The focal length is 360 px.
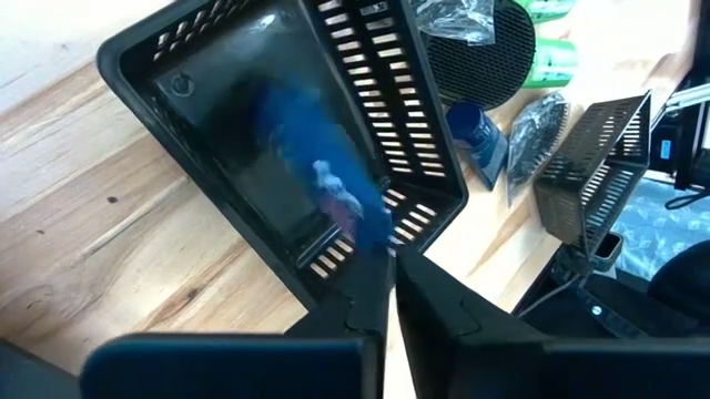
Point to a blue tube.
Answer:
(322, 166)

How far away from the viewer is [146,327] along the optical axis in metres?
0.174

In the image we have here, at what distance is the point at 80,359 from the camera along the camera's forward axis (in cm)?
16.0

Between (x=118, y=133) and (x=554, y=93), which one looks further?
(x=554, y=93)

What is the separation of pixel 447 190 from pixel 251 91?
4.78 inches

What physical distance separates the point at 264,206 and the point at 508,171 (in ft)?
0.773

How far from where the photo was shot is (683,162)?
28.37 inches

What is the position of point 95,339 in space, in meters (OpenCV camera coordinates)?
(-0.119, 0.062, 0.162)

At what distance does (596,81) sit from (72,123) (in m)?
0.484

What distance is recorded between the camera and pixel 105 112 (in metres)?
0.142

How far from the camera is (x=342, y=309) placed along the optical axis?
65mm

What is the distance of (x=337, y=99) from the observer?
0.673 feet

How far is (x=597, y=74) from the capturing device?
1.336 feet

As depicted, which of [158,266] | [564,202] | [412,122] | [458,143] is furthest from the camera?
[564,202]

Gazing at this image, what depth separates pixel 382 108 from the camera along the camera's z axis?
7.89 inches

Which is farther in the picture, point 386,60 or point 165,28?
point 386,60

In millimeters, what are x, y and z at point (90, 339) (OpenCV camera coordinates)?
(-120, 62, 160)

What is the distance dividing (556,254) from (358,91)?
0.387m
